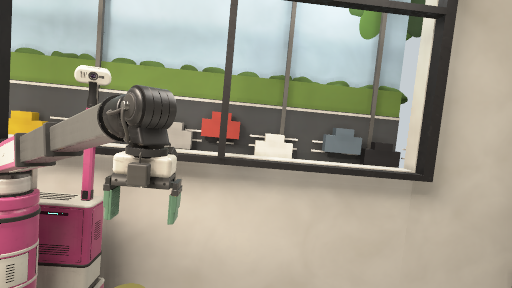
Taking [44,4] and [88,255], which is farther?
[44,4]

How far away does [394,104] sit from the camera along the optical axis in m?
2.061

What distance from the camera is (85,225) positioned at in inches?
56.75

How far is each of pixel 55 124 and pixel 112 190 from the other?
1.324 feet

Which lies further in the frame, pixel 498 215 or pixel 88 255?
pixel 498 215

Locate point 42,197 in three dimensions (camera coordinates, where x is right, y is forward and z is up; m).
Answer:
(-1.036, 1.477, -0.260)

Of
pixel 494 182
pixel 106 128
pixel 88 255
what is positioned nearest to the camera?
pixel 106 128

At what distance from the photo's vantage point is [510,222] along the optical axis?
192.4 cm

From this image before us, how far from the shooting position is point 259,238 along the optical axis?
72.18 inches

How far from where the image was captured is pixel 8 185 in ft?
3.829

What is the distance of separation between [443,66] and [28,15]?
2.499 m

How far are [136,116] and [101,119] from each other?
11.6cm

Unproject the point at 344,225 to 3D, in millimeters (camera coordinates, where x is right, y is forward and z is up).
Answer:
(541, 1859, -498)

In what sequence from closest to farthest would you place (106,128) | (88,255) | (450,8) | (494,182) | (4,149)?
(106,128) → (4,149) → (88,255) → (450,8) → (494,182)

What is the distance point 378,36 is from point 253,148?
3.719ft

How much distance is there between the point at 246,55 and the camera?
2.013 m

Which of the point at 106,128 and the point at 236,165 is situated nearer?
the point at 106,128

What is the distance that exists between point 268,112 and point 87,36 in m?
1.255

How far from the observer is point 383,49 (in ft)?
6.776

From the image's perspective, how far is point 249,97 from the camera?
6.554ft

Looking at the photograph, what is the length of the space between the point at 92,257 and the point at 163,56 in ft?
4.082

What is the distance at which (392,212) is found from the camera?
1.871 metres

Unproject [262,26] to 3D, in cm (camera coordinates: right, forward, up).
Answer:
(4.3, 200.4, 77.4)
